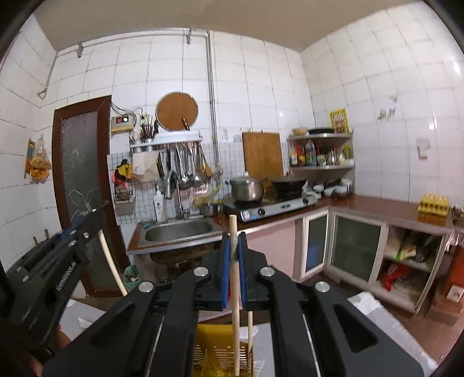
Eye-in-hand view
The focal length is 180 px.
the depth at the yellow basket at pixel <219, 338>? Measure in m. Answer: 0.20 m
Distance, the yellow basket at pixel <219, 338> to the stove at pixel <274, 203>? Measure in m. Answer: 1.11 m
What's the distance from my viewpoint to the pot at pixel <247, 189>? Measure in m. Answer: 1.25 m
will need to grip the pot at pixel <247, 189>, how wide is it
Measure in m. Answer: 0.23 m
